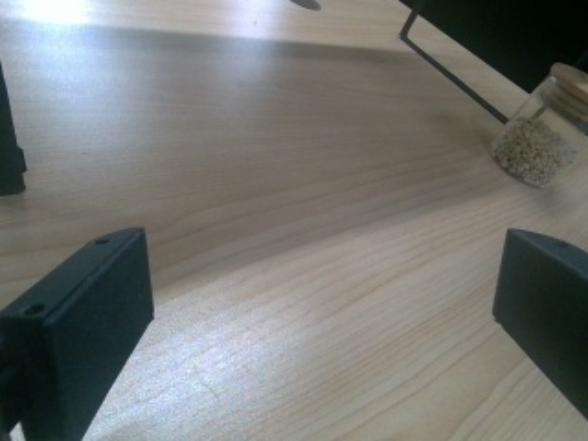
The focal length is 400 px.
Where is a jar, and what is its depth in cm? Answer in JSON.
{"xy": [574, 111], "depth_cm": 23.2}
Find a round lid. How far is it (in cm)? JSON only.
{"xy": [579, 83], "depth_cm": 23.3}
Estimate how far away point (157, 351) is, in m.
0.11
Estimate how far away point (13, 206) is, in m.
0.12
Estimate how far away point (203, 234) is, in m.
0.14
